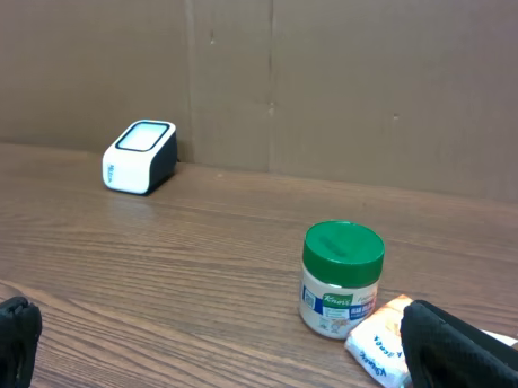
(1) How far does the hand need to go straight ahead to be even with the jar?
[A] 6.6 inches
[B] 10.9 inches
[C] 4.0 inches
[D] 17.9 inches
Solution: A
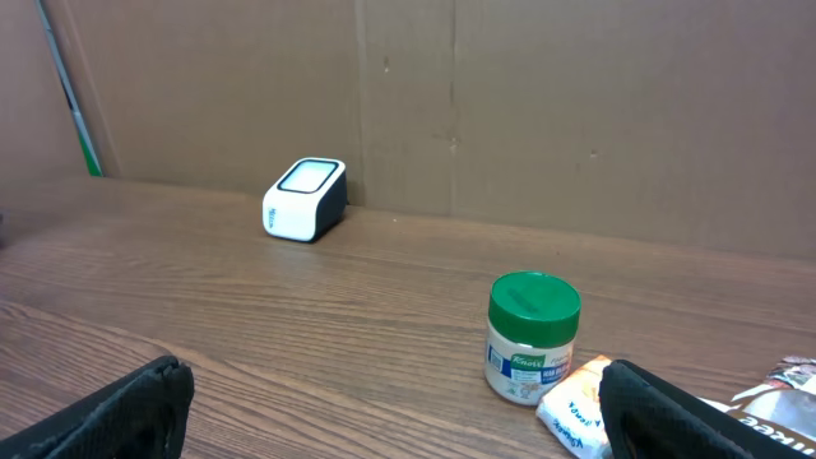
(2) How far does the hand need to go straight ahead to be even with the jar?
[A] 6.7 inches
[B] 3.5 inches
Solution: A
